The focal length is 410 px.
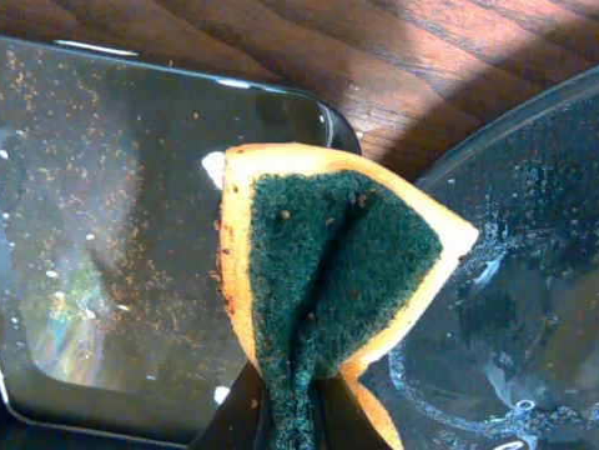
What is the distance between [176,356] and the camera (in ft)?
0.779

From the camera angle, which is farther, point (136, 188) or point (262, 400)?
point (136, 188)

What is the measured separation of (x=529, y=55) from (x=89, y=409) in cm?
31.3

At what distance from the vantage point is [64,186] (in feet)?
0.595

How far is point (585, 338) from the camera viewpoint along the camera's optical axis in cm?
21.3

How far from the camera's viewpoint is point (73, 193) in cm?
18.3

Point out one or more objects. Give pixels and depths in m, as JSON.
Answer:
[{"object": "round tray", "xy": [585, 250], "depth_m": 0.186}, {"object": "rectangular black tray", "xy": [100, 225], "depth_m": 0.192}, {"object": "folded yellow-and-green sponge", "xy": [322, 270], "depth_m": 0.081}]

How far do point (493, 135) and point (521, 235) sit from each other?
0.173 feet

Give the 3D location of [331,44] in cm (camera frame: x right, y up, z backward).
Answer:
(1.2, 6.6, -14.9)

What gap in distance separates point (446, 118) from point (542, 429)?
214mm

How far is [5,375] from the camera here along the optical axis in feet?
0.813

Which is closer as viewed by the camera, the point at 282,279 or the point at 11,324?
the point at 282,279

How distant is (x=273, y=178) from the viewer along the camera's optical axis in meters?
0.078

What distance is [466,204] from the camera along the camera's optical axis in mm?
176

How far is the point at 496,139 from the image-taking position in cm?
15.9

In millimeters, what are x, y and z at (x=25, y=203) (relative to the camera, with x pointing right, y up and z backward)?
(-130, 10, -187)

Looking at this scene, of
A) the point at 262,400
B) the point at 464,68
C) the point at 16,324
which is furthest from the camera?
the point at 16,324

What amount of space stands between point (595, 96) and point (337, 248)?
0.133 meters
